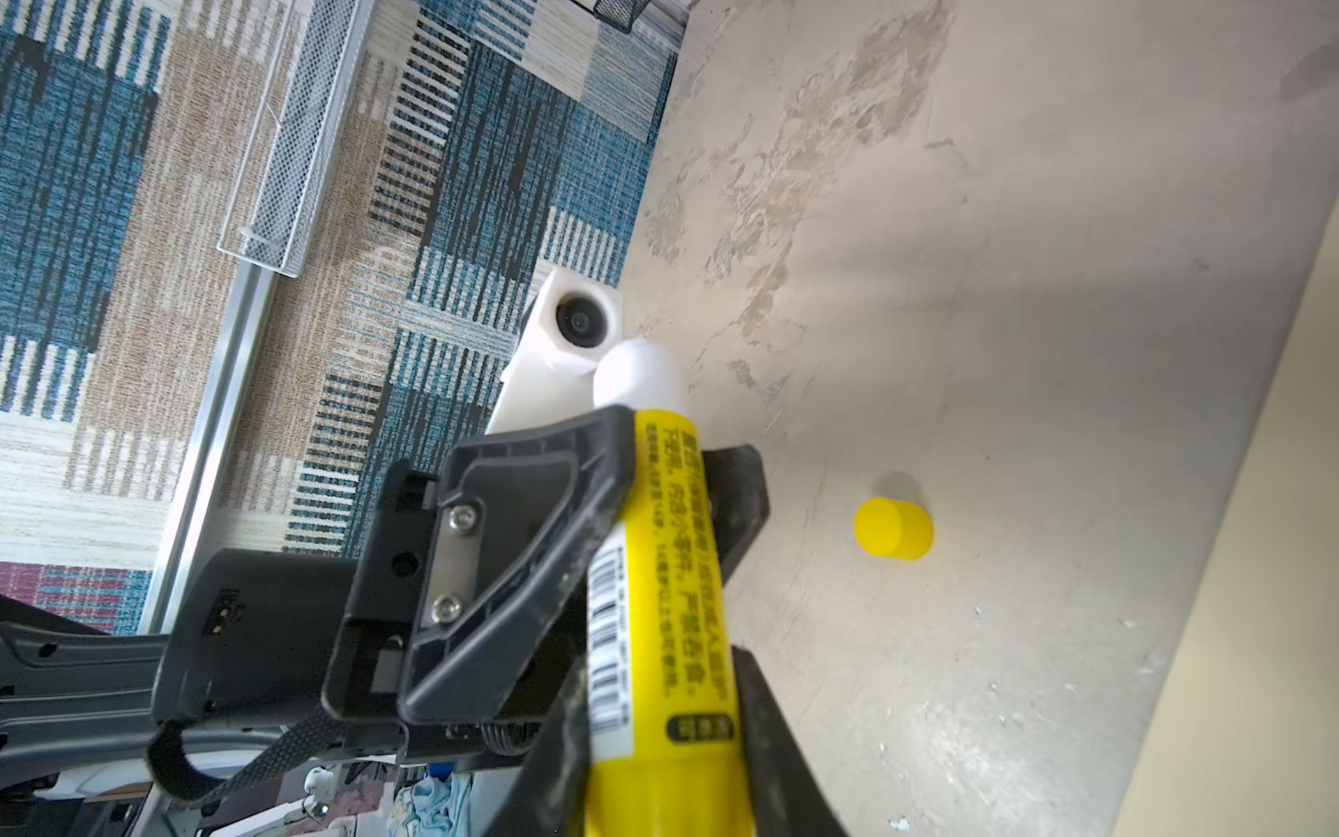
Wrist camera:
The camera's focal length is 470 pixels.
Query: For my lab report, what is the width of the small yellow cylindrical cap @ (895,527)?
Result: 2 cm
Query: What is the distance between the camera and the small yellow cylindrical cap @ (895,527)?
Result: 21 cm
